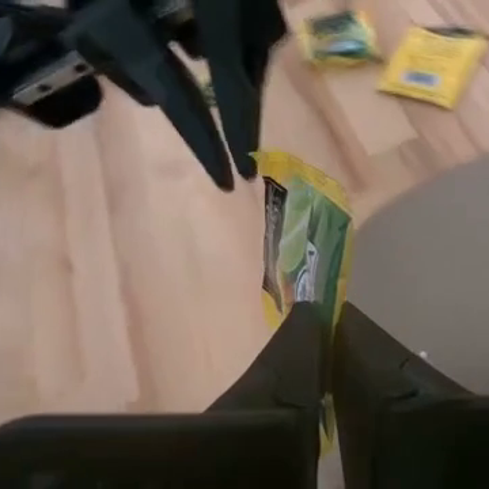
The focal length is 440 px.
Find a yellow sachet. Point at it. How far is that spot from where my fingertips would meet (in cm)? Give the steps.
Where the fingertips would meet: pixel (319, 322), depth ≈ 10.9 cm
Yellow sachet: pixel (439, 53), depth ≈ 36.0 cm
Ahead = object depth - fingertip depth = 36.0 - 10.9 = 25.1 cm
Right of the fingertips ≈ 12.3 cm
Down from the fingertips ≈ -17.7 cm
Straight-line distance = sqrt(ahead^2 + right^2 + down^2) = sqrt(25.1^2 + 12.3^2 + (-17.7)^2) = 33.1 cm
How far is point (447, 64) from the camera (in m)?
0.353
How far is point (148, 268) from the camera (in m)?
0.375
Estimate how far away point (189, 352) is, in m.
0.333
